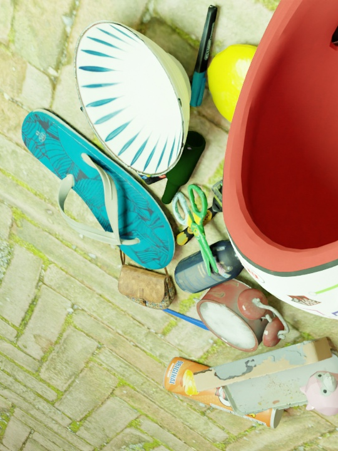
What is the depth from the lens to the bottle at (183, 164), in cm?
74.3
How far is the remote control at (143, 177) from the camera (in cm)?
76.0
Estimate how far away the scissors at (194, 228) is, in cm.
77.8
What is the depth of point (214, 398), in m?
0.980
